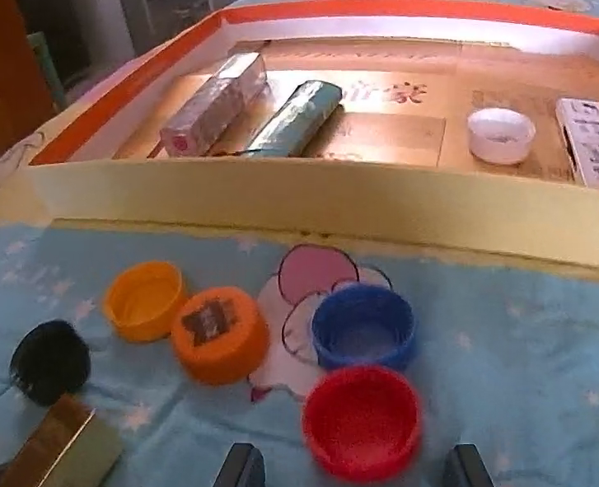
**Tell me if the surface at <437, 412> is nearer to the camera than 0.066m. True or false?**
false

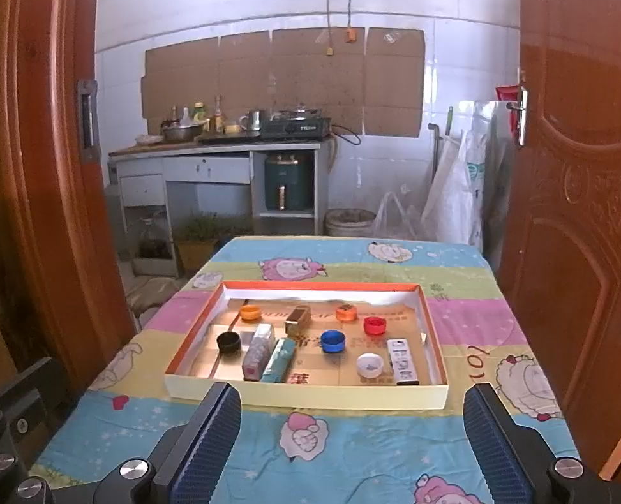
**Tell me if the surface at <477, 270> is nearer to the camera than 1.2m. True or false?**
true

